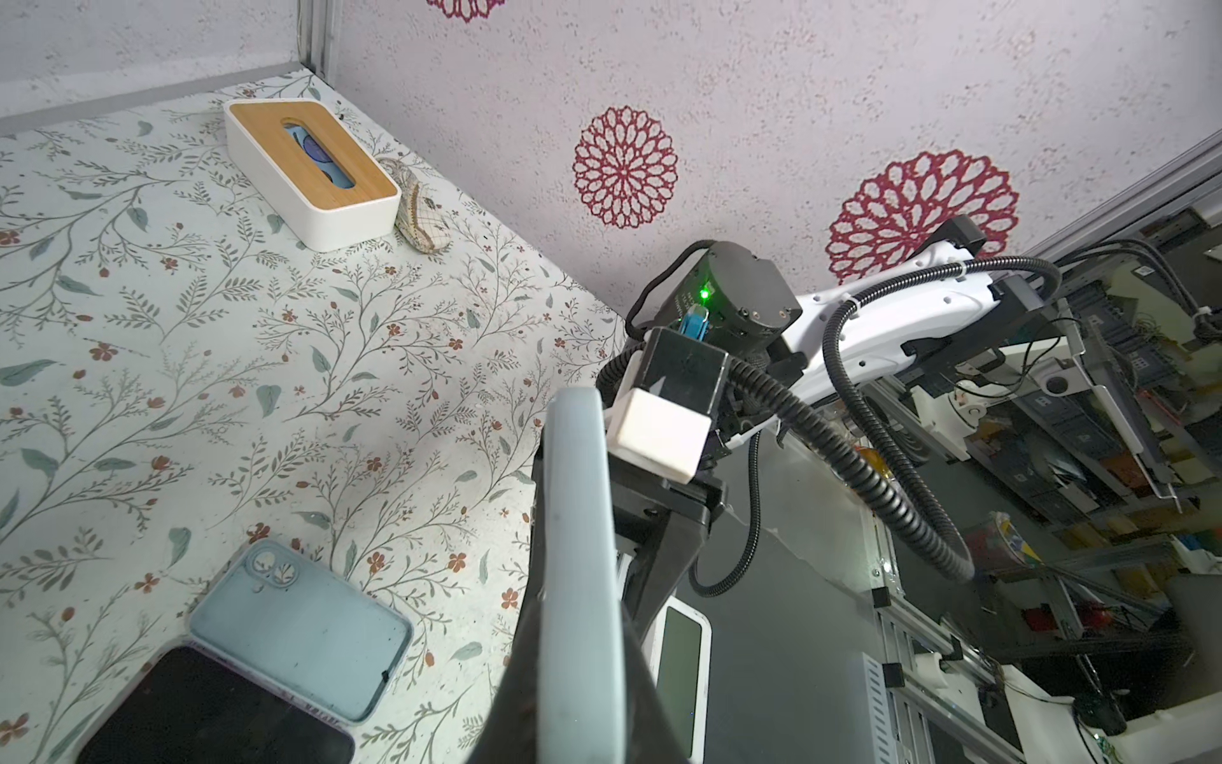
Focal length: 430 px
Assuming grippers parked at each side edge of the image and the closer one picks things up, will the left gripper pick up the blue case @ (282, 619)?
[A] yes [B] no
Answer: [A]
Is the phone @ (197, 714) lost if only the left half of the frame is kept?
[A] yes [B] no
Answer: [B]
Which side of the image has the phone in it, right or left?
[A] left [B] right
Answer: [A]
